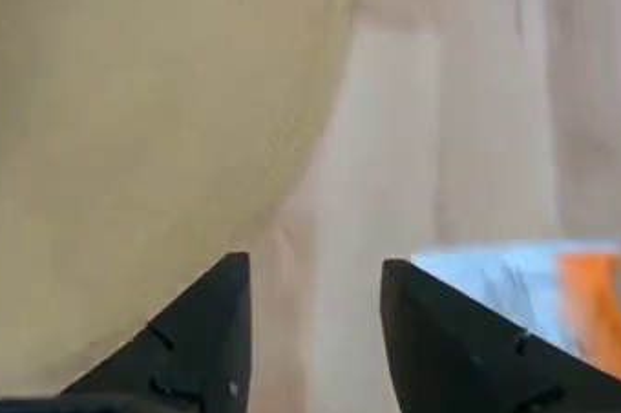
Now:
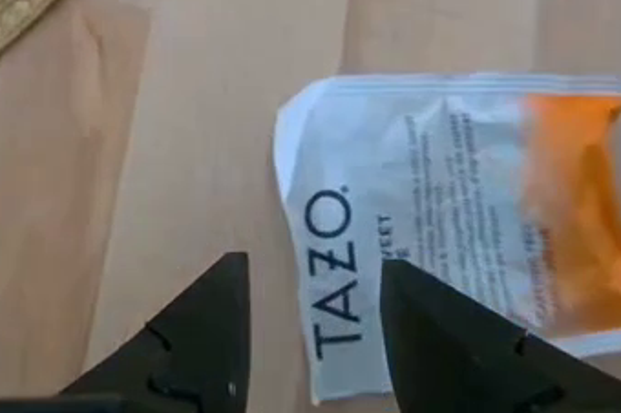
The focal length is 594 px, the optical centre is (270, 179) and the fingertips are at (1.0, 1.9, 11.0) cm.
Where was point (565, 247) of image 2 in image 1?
[593, 353]
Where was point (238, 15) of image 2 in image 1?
[368, 217]
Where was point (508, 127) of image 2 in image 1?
[546, 276]
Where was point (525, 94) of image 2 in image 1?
[554, 253]
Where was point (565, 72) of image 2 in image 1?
[580, 238]
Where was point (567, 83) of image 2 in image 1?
[580, 243]
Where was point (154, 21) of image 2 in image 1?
[318, 222]
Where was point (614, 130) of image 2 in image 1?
[619, 275]
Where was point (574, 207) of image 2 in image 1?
[595, 327]
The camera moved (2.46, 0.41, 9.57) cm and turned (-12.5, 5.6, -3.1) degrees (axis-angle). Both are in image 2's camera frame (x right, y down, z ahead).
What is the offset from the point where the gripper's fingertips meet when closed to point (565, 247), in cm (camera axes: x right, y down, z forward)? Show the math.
Same point in image 1: (593, 353)
Lens distortion: small
Without the rotation = (593, 353) rotated by (12.5, -5.6, 3.1) degrees = (505, 228)
Disparity in x = 505 - 565 = -60 px
Pixels from centre = 505 - 270 = 235 px
Depth = (focal length · move right - pixels from centre · move ahead) / disparity = (594 · 2.46 - 235 · 9.57) / (-60) = (1461.24 - 2248.95) / (-60) = -787.71 / (-60) = 13.1 cm
Right of the camera = (x - centre x) · depth / focal length = (565 - 270) · 13.1 / 594 = 6.5 cm
Down from the camera = (y - centre y) · depth / focal length = (247 - 179) · 13.1 / 594 = 1.5 cm
From the fingertips = (right, down, depth) - fingertips = (6.5, 1.5, 13.1) - (1.0, 1.9, 11.0) = (5.5, -0.4, 2.1) cm
Is that point where the fingertips would close? no
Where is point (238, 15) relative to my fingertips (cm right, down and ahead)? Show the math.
Same point in image 1: (368, 217)
Lens distortion: small
Without the rotation = (368, 217) rotated by (12.5, -5.6, 3.1) degrees = (311, 91)
Disparity in y = 91 - 15 = 76 px
Pixels from centre = 91 - 179 = -88 px
Depth = (focal length · move down - pixels from centre · move ahead) / disparity = (594 · 0.41 - (-88) · 9.57) / 76 = (243.54 - (-842.16)) / 76 = 1085.7 / 76 = 14.3 cm
Right of the camera = (x - centre x) · depth / focal length = (238 - 270) · 14.3 / 594 = -0.8 cm
Down from the camera = (y - centre y) · depth / focal length = (15 - 179) · 14.3 / 594 = -3.9 cm
From the fingertips = (right, down, depth) - fingertips = (-0.8, -3.9, 14.3) - (1.0, 1.9, 11.0) = (-1.8, -5.8, 3.3) cm
Is that point where the fingertips would close? no
